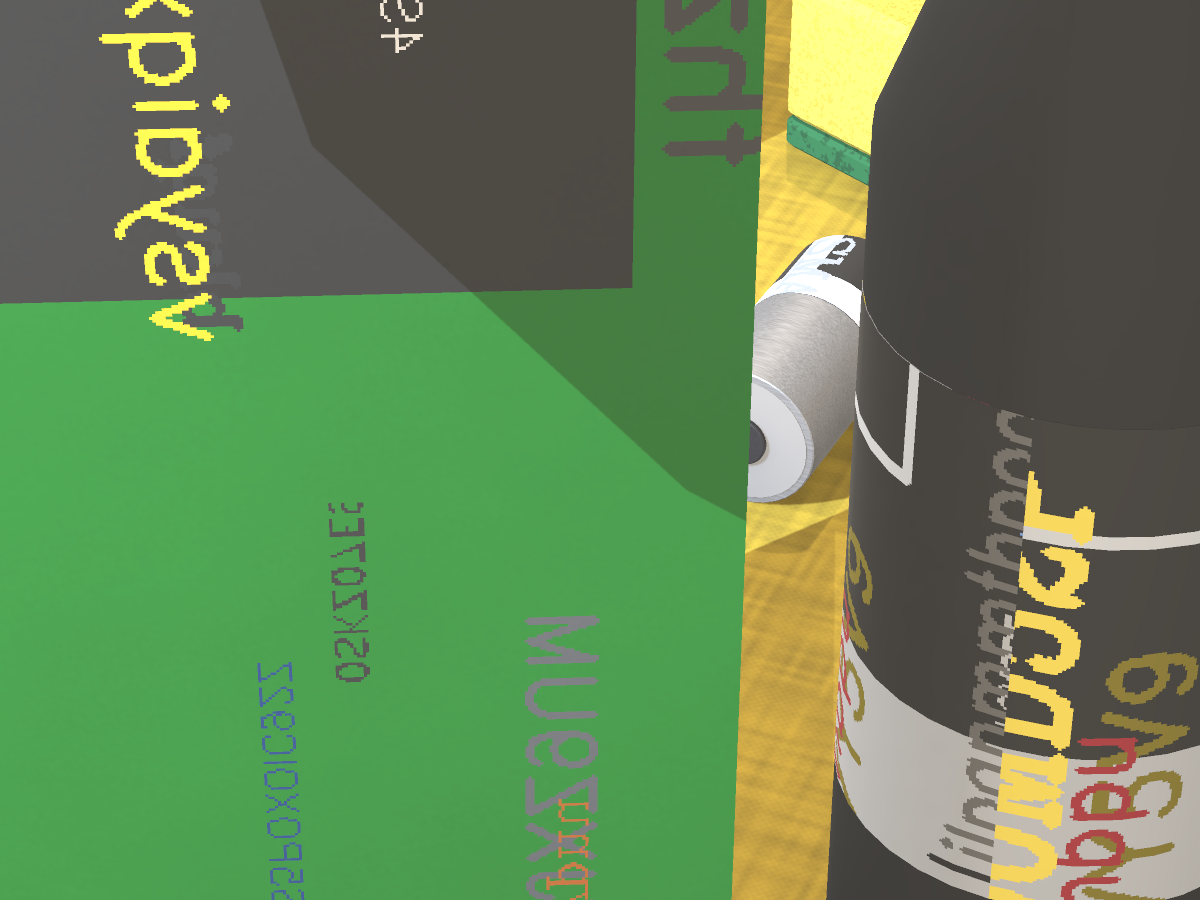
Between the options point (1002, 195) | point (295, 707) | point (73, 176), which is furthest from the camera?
point (1002, 195)

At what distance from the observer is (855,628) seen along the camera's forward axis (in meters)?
0.450

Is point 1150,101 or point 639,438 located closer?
point 639,438

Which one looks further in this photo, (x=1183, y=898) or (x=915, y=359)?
(x=1183, y=898)

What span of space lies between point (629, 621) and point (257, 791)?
45mm

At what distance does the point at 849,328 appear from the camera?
595mm

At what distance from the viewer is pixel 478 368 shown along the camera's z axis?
34.3 centimetres

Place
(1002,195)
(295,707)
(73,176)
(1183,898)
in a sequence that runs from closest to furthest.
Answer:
(73,176) < (295,707) < (1002,195) < (1183,898)

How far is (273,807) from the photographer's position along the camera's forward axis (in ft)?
1.225

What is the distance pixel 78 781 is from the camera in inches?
14.56

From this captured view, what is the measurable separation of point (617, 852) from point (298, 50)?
10.4 centimetres

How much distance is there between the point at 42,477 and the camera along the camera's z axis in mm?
347

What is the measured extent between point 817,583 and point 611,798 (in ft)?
0.659

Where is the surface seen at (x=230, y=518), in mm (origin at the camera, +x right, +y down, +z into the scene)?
(-38, 7, 352)

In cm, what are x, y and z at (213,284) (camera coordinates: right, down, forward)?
(-3.7, -1.6, 33.6)

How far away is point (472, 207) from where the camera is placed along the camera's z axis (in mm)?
333

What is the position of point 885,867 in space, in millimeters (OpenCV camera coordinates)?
(38, 55, 460)

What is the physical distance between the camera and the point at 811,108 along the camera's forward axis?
68.4cm

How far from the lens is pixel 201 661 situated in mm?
362

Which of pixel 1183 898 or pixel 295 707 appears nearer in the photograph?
pixel 295 707

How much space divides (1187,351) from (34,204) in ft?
0.462

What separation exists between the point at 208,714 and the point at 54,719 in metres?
0.016

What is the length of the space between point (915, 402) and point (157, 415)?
11.1 centimetres
